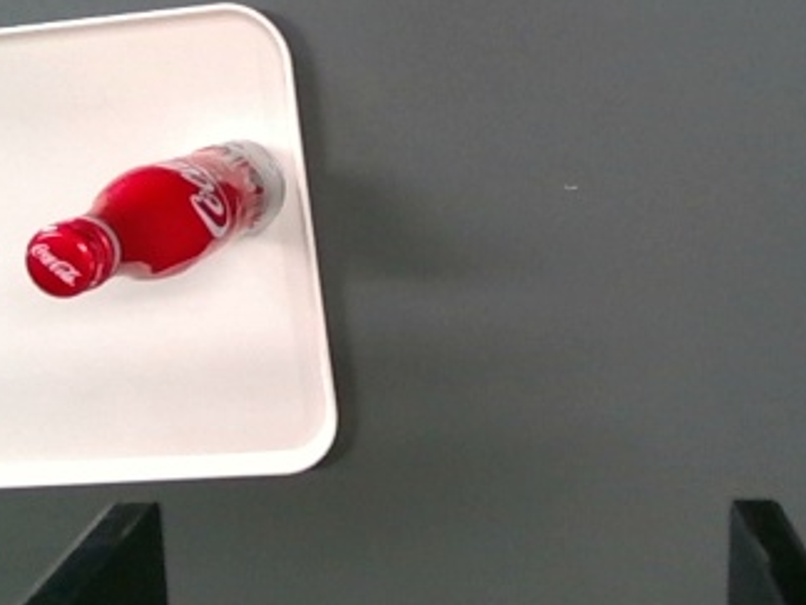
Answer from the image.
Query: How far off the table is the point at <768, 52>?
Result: 0.0 centimeters.
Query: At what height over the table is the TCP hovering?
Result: 37.6 centimeters.
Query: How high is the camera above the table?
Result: 52.0 centimeters.
